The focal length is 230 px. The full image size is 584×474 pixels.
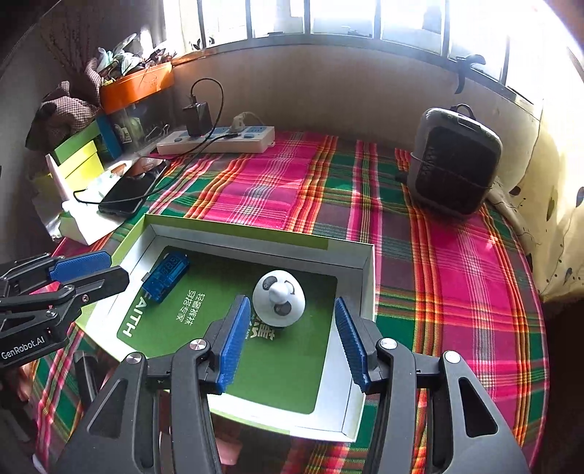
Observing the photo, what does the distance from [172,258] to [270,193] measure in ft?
0.482

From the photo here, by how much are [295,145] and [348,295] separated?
0.988 ft

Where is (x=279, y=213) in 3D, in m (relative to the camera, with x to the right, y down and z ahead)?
(-0.013, -0.035, 0.255)

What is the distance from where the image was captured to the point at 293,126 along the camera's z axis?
0.454 m

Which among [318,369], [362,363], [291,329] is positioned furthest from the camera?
[291,329]

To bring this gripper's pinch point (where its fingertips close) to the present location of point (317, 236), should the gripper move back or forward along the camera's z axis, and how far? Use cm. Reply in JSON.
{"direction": "forward", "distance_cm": 5.1}

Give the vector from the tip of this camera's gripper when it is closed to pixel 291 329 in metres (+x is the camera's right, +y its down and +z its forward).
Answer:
(-0.001, 0.029, 0.036)

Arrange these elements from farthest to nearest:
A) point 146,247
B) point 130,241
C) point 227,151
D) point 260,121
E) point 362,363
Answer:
point 260,121
point 227,151
point 146,247
point 130,241
point 362,363

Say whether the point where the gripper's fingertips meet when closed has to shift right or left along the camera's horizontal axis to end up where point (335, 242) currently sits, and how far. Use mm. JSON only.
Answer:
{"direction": "right", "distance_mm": 35}

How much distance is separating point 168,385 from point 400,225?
0.846ft

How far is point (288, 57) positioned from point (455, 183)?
1.308 feet

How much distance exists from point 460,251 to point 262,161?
1.023 feet

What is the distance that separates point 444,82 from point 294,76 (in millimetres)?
307

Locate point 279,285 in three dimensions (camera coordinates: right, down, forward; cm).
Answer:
(-0.8, 2.9, 15.9)

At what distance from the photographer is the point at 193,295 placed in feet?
0.609

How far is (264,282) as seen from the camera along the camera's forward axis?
0.170 m

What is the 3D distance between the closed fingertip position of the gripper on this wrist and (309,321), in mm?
48

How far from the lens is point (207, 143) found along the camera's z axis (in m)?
0.364

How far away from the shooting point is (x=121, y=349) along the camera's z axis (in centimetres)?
14.5

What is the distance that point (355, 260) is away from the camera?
0.616 feet

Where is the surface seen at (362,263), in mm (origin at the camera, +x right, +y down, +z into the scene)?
(63, 16, 189)

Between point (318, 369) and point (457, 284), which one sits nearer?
point (318, 369)

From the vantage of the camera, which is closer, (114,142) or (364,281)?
(364,281)

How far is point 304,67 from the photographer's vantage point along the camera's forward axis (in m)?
0.352

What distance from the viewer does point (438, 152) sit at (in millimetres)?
205

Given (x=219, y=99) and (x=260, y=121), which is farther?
(x=219, y=99)

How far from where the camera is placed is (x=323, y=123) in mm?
427
